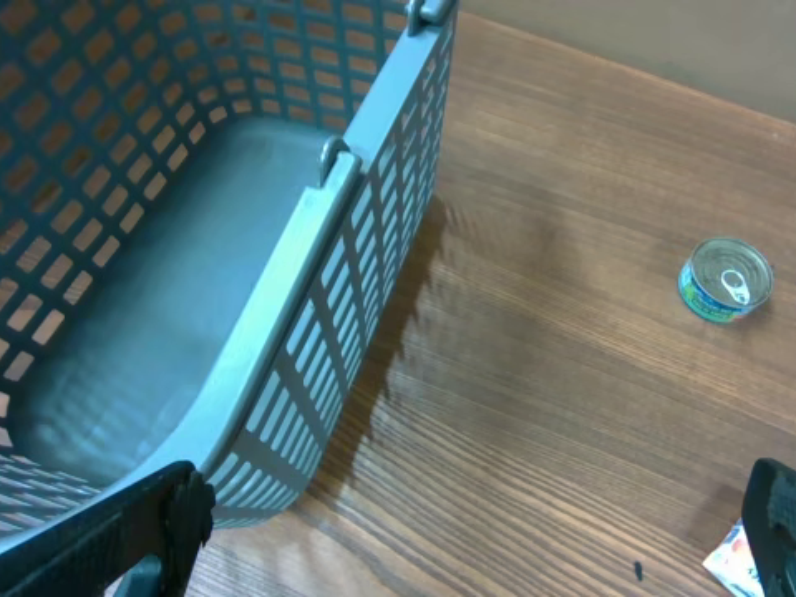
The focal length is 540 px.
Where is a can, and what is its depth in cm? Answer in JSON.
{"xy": [728, 274], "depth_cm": 48.3}
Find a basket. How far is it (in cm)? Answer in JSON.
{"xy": [194, 138], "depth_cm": 50.5}
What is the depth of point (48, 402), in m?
0.397
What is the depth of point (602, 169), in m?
0.579
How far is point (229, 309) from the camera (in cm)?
44.5
